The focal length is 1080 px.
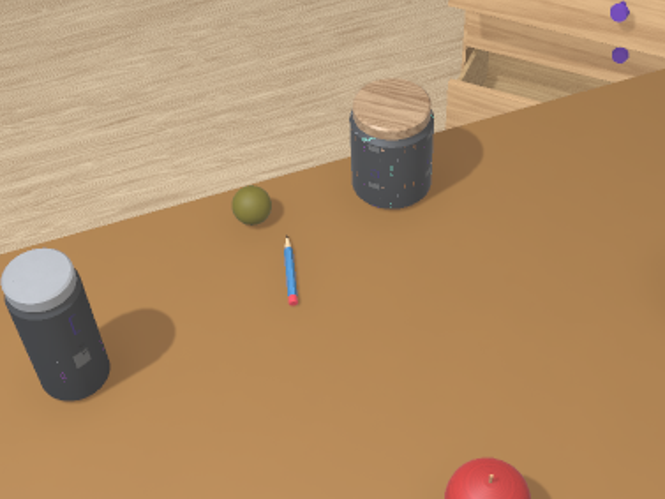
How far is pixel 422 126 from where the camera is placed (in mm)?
1021

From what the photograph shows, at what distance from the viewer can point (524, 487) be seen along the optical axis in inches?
32.73

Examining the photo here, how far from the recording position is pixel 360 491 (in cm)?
89.2

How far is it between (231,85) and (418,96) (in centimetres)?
162.0

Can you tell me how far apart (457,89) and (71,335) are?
110.8 cm

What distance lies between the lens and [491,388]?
951 mm

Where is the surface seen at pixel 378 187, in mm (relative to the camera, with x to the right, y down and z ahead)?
(45, -61, 1067)

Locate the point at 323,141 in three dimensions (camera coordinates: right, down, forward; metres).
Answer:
(-0.020, -0.246, 2.466)

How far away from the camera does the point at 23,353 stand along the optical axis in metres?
0.996

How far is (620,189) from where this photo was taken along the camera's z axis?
1.100 m

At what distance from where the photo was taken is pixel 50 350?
894 millimetres

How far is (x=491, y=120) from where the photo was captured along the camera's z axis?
46.19 inches

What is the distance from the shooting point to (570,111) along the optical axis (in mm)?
1177

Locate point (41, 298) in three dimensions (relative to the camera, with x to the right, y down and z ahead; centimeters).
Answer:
(-22.9, 3.9, 85.0)
